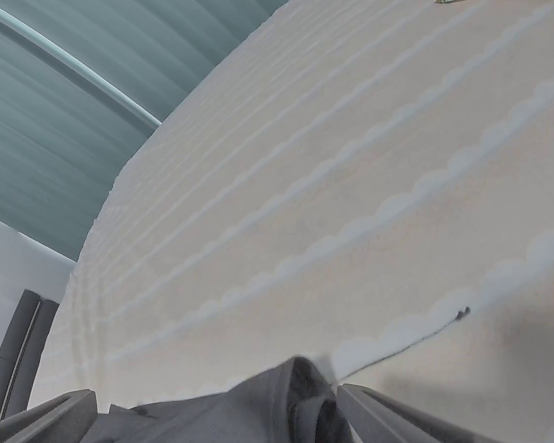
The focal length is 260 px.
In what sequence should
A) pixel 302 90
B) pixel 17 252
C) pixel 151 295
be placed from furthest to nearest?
1. pixel 17 252
2. pixel 302 90
3. pixel 151 295

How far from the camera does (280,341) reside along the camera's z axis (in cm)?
16.4

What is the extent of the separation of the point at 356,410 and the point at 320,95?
1.065ft

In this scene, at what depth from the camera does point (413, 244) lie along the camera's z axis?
153 mm

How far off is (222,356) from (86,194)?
1.936 metres

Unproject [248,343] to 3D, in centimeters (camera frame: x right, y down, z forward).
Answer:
(-1.8, 8.7, 17.7)

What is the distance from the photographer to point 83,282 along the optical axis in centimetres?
56.8

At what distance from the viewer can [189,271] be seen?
0.908 ft

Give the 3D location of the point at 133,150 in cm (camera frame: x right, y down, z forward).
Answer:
(-87.0, -46.9, 147.8)

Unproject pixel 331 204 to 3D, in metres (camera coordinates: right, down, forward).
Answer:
(0.042, -0.013, 0.210)

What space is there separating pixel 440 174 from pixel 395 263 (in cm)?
6.7

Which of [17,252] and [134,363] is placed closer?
[134,363]

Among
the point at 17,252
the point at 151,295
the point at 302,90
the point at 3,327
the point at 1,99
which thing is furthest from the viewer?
the point at 17,252

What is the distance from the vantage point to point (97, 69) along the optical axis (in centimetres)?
112.8

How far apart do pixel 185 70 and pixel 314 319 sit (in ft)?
4.937

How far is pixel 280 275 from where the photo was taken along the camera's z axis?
7.84 inches

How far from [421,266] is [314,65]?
1.152 ft

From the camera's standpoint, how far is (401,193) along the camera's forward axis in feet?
0.582

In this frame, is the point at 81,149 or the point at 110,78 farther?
the point at 81,149

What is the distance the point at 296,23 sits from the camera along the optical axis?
61.0cm

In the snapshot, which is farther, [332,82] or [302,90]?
[302,90]

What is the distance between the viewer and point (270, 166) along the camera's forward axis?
0.296 meters

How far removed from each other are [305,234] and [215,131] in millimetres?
367
